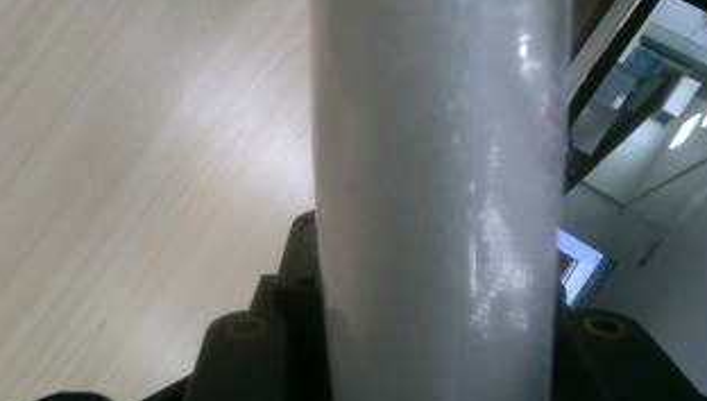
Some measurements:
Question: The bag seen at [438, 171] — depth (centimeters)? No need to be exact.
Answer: 6

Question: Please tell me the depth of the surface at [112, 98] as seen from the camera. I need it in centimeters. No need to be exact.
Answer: 22

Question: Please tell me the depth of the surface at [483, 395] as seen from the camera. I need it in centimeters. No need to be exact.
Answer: 7

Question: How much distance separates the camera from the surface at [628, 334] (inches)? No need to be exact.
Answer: 3

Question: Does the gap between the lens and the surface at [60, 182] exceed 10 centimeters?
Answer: yes

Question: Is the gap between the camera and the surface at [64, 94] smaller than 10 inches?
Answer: yes

